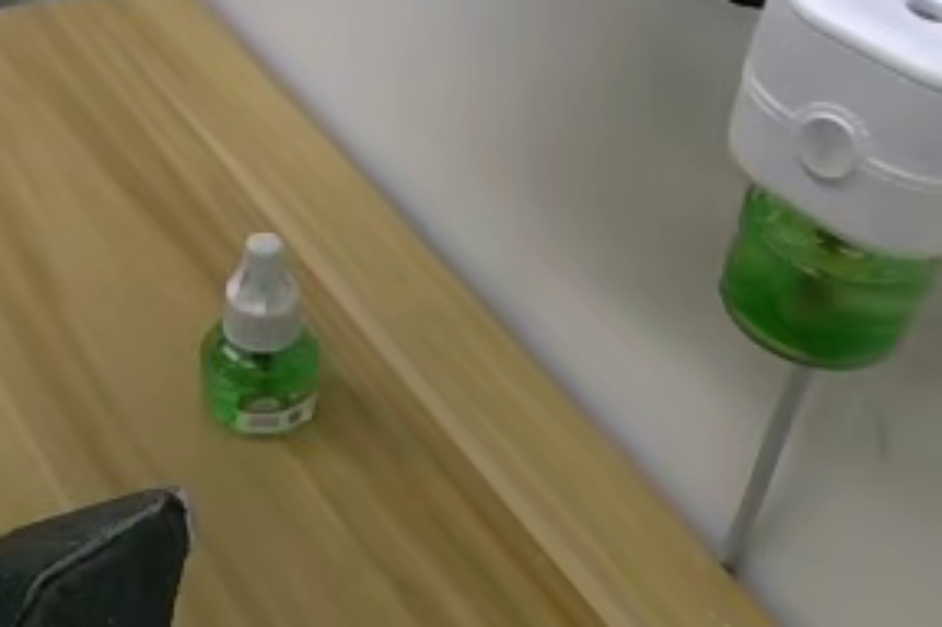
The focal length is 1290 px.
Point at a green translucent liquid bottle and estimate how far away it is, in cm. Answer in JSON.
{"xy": [815, 300], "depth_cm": 28.0}
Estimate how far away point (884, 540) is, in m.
0.407
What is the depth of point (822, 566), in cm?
43.5
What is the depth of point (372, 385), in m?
0.508
